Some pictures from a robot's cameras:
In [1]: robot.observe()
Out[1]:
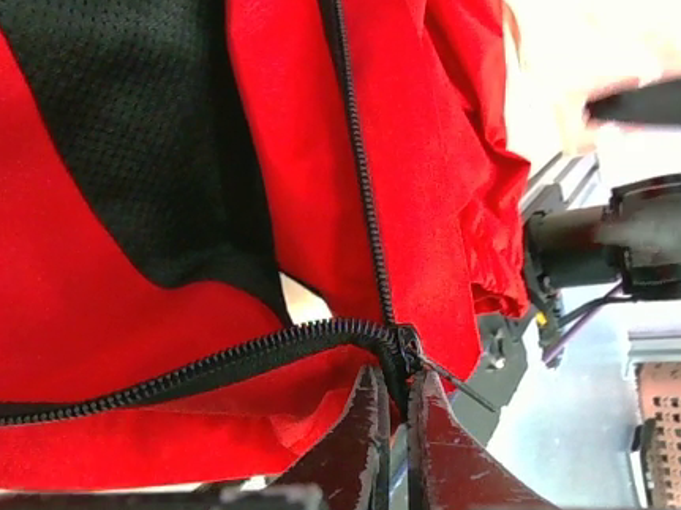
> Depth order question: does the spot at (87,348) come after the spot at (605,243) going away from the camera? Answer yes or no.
no
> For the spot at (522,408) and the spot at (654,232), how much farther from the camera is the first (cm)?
Just about 29.1 centimeters.
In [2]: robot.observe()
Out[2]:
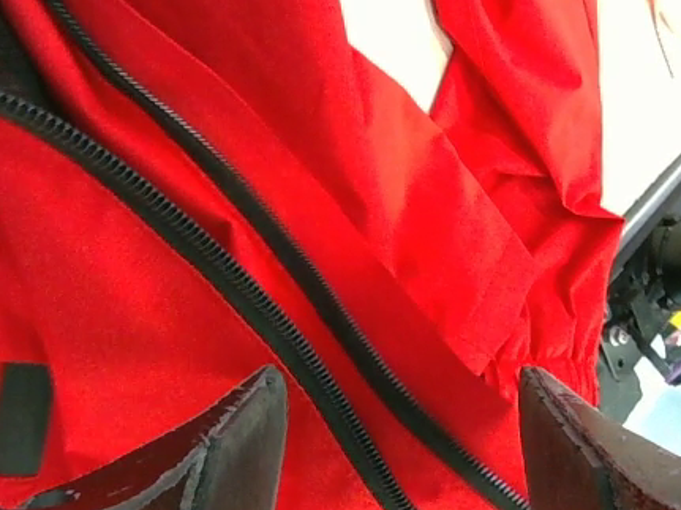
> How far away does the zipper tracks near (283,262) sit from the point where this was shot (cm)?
16.6 centimeters.
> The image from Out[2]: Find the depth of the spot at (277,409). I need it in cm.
It's 13.4 centimeters away.
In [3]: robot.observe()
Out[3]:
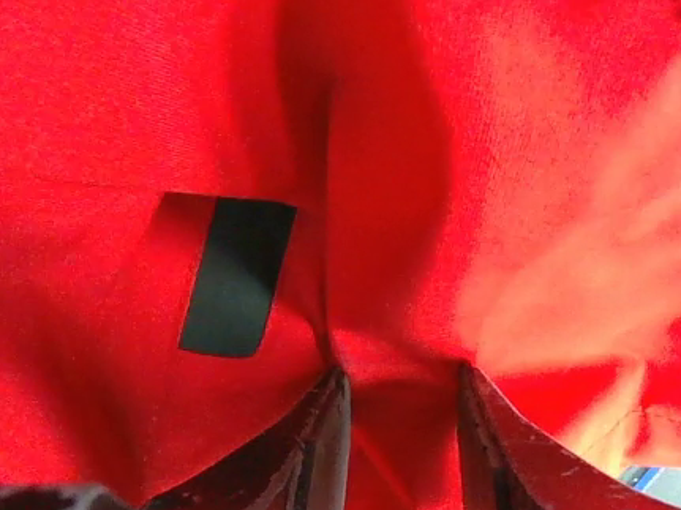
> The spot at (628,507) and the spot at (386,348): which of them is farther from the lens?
The farther one is the spot at (386,348).
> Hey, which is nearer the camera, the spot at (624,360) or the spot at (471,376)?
Going with the spot at (471,376).
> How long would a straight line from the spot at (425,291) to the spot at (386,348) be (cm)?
About 1.8 centimeters apart.
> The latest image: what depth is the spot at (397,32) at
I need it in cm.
I'd estimate 9.8 centimeters.
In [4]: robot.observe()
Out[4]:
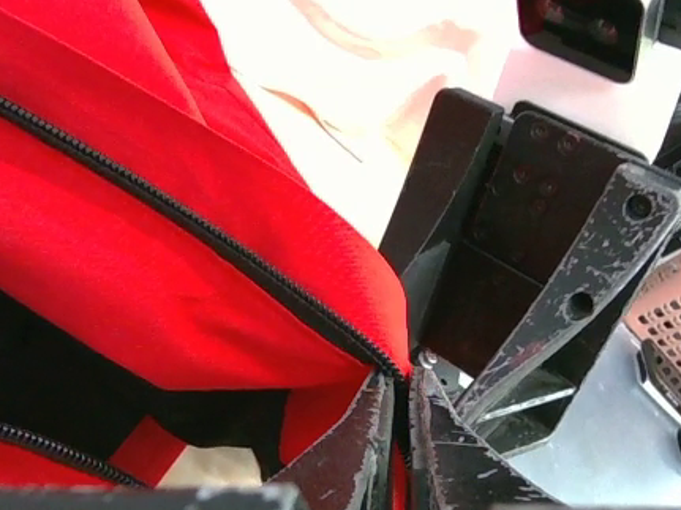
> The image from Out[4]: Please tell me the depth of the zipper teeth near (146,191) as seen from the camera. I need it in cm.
I'd estimate 13.8 centimeters.
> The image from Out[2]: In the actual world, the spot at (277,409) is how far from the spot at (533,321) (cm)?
About 18.9 centimeters apart.
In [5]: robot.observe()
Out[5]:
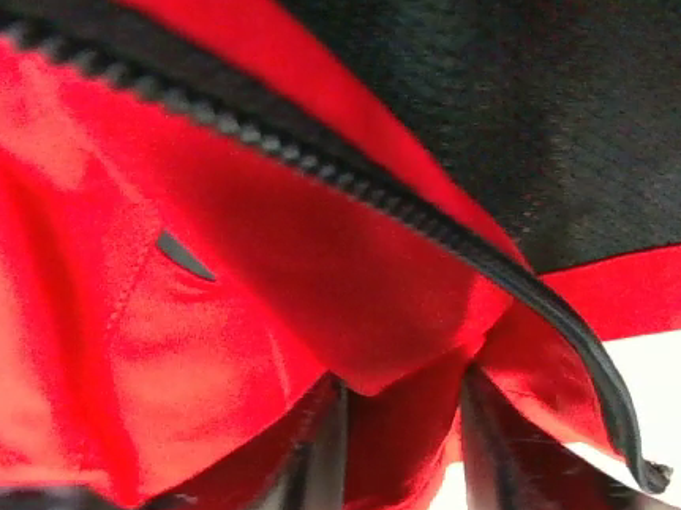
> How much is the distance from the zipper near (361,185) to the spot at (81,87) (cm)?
That's roughly 5.5 centimeters.
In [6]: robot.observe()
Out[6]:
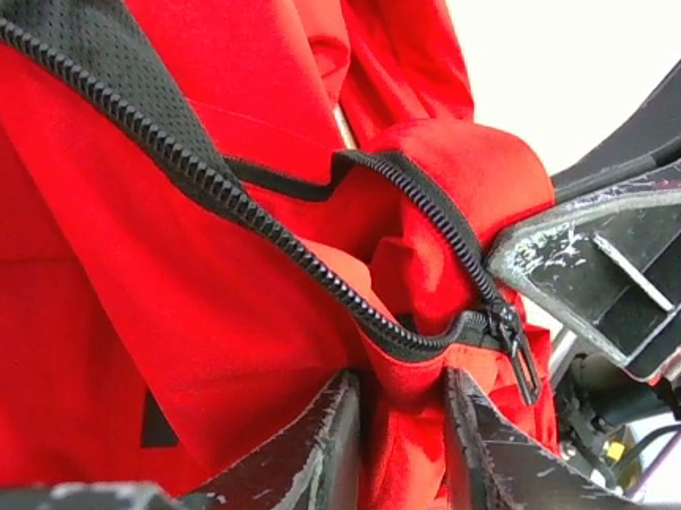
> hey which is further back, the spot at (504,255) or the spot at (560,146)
The spot at (560,146) is more distant.
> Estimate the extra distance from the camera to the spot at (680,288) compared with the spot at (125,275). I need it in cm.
The spot at (680,288) sits 4.4 centimeters further back.
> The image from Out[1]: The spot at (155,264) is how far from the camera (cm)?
The spot at (155,264) sits about 19.1 centimeters away.
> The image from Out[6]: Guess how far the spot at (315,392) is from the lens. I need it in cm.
14.1 centimeters from the camera.
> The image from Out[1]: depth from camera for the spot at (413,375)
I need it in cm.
Depth: 13.7 centimeters.
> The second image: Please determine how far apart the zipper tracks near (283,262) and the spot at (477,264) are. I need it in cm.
Estimated: 12.3 centimeters.
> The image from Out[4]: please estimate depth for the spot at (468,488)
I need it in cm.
Somewhere near 7.7 centimeters.
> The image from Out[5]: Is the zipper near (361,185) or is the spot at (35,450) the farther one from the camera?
That's the spot at (35,450).
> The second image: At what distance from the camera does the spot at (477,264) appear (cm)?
I'd estimate 26.4 centimeters.
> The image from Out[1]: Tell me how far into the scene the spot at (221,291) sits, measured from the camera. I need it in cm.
21.1 centimeters or so.
